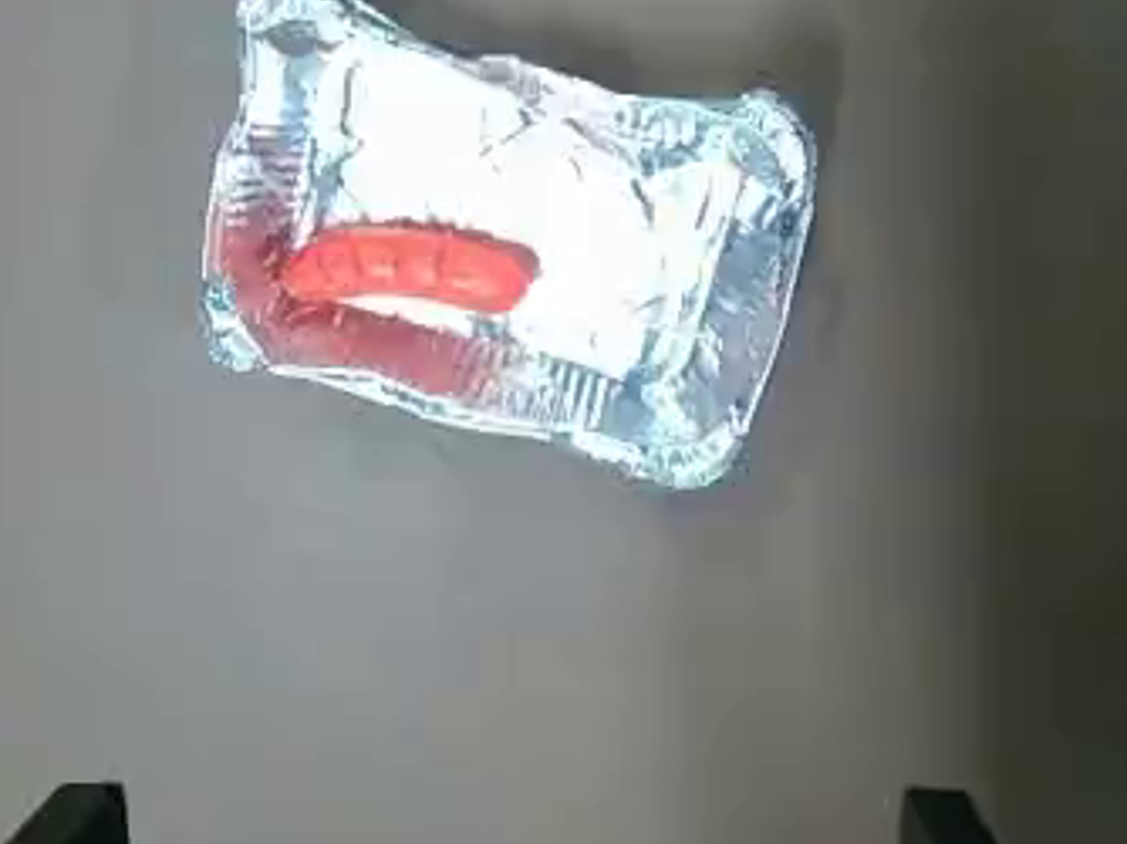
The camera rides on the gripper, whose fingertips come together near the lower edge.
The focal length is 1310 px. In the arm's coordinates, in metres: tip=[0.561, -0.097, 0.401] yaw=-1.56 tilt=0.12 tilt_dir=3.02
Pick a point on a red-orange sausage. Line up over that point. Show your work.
Red-orange sausage: at (470, 271)
Going straight down, the gripper lands at: (603, 279)
Offset right in the image ≈ -0.054 m
Offset up in the image ≈ 0.004 m
Image right, in the arm's axes = (cos(yaw), sin(yaw)) = (cos(-1.56), sin(-1.56)) = (0.011, -1.000)
Image up, in the arm's axes = (-sin(yaw), cos(yaw)) = (1.000, 0.011)
Move = offset right * image right + offset up * image up = -0.054 * (0.011, -1.000) + 0.004 * (1.000, 0.011) = (0.003, 0.054) m
Goal = tip + move = (0.561, -0.097) + (0.003, 0.054) = (0.564, -0.043) m
Length of the move = sqrt(0.003^2 + 0.054^2) = 0.054 m
Already lined up (within 0.02 m)? 0.054 >= 0.02, so no
